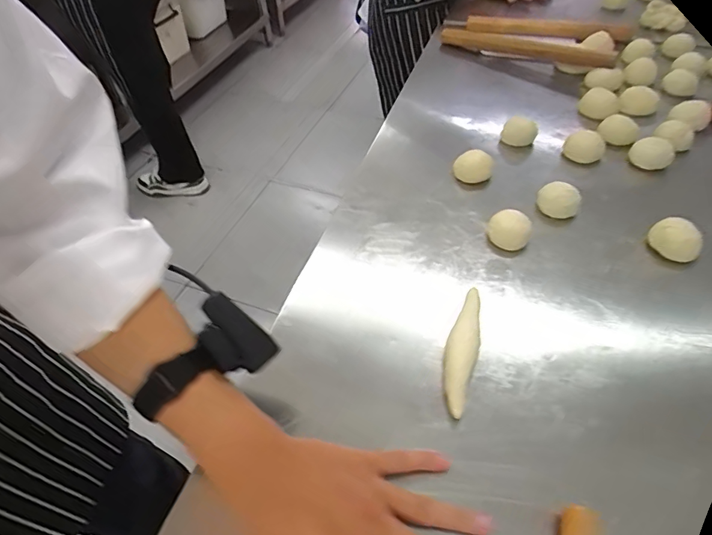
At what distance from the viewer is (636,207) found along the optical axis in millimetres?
566

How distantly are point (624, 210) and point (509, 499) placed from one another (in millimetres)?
394

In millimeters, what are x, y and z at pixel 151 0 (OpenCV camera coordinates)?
(-714, -931, 1576)

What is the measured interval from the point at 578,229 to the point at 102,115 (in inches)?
19.76

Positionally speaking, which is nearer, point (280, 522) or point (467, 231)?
point (280, 522)

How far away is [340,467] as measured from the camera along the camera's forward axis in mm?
336

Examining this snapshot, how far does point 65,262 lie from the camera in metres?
0.297

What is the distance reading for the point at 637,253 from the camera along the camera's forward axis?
52.1 cm

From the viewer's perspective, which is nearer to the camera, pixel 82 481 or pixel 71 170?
pixel 71 170

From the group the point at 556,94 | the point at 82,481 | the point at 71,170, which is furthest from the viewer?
the point at 556,94

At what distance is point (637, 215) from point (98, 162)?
22.39 inches

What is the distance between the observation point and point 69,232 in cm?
29.7

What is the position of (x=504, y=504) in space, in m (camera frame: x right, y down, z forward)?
(0.114, 0.181, 0.351)

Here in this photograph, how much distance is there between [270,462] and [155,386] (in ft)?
0.315

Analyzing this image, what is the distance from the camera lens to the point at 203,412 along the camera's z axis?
0.321 metres

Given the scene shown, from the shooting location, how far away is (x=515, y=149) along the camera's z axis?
2.244ft

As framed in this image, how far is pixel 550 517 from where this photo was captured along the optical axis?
34.0 cm

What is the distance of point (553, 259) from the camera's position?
530mm

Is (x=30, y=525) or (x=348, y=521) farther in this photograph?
(x=30, y=525)

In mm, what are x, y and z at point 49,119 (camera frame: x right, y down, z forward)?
(-184, -89, 272)

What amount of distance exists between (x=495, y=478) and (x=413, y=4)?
3.757 feet

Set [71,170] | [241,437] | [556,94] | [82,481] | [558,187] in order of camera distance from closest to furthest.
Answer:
[71,170]
[241,437]
[558,187]
[82,481]
[556,94]

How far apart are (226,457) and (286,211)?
68.86 inches
